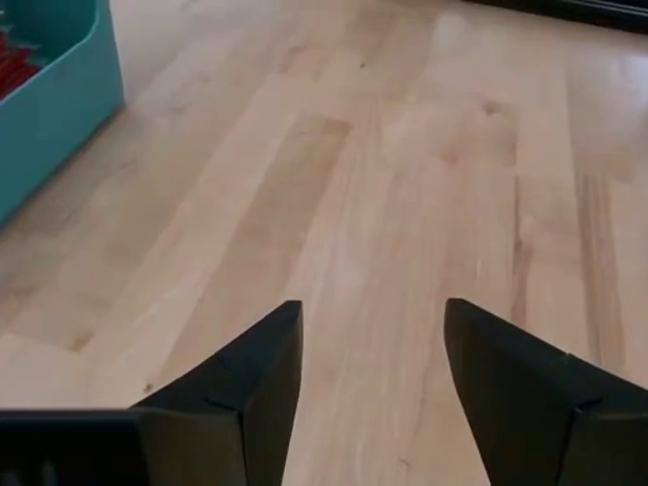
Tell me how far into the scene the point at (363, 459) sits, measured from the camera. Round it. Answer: The camera is 0.22 metres from the point at (363, 459).
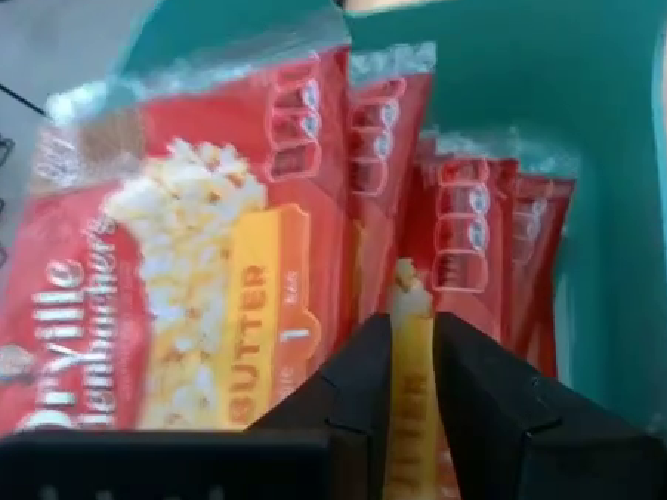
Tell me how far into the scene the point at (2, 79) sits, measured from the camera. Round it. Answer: The camera is 2.56 metres from the point at (2, 79).
